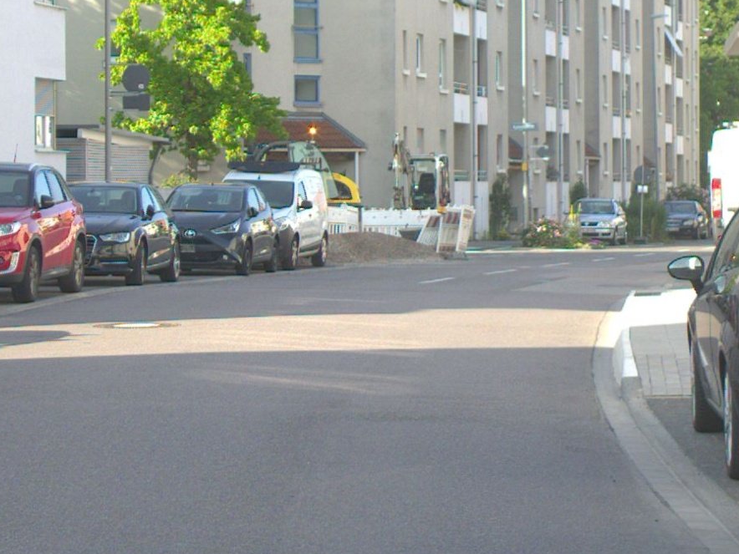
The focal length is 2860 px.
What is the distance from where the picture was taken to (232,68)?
7079 cm

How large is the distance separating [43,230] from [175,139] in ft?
98.1

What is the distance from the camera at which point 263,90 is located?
72.6 m

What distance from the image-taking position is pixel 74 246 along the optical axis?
33.7m

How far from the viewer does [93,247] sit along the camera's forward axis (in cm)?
3463

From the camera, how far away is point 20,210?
32388 millimetres

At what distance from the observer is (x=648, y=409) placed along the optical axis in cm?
1839

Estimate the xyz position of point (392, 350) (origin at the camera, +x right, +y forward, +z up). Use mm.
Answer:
(189, 23406, -596)

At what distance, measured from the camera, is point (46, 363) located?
71.1 ft

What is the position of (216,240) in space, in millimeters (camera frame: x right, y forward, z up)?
(-2359, 44232, 568)

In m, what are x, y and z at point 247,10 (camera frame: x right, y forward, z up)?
(-3.07, 72.09, 6.69)

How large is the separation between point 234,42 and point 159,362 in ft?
171

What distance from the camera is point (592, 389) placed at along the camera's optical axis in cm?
1981

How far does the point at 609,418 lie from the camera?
17647 millimetres
